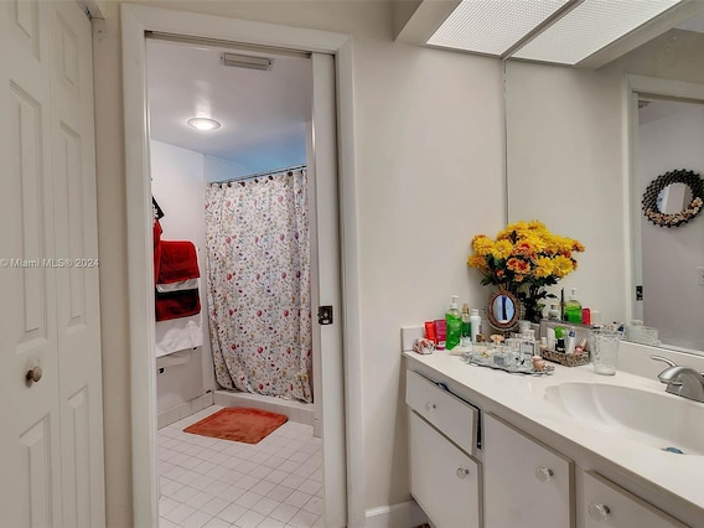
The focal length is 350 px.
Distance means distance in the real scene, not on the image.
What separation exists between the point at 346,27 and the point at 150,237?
116cm

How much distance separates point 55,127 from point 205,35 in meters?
0.64

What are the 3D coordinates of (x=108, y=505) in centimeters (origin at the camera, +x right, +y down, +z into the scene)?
(-88, 87, 123)

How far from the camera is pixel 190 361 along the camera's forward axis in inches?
110

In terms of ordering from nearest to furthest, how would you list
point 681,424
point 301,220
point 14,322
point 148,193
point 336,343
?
point 14,322 → point 681,424 → point 148,193 → point 336,343 → point 301,220

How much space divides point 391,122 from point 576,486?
1363 millimetres

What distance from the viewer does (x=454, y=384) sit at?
121 cm

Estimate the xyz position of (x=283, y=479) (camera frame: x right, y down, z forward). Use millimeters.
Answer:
(-383, 1188, 1932)

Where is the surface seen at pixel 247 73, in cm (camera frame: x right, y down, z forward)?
(-55, -99, 182)

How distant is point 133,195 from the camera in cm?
122

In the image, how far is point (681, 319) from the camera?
1.13m

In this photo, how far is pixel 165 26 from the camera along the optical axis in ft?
4.09

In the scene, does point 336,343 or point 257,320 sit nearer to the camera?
point 336,343

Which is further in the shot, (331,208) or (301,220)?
(301,220)

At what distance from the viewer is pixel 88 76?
1.16 metres

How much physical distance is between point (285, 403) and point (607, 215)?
7.89 ft

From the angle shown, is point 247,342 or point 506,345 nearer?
point 506,345

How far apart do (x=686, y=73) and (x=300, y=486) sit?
2.30m

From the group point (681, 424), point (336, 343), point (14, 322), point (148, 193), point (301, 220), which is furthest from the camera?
point (301, 220)

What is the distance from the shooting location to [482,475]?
110 cm

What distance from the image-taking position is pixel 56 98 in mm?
958

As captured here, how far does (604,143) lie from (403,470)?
1547mm

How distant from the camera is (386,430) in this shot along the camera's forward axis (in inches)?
60.4
